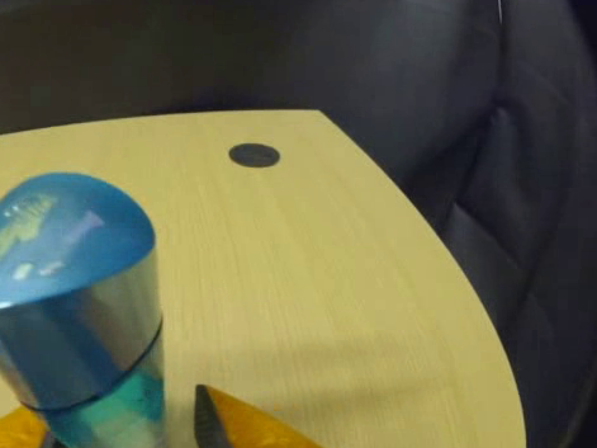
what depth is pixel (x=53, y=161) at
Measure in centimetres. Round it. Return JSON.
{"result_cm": 42}
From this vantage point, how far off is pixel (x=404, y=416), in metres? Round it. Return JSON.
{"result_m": 0.22}
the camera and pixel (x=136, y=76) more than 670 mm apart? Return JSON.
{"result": false}
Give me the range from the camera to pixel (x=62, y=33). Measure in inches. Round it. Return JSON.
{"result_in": 18}
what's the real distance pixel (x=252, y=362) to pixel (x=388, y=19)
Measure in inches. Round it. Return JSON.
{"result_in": 24}
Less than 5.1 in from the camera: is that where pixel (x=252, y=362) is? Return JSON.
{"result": false}
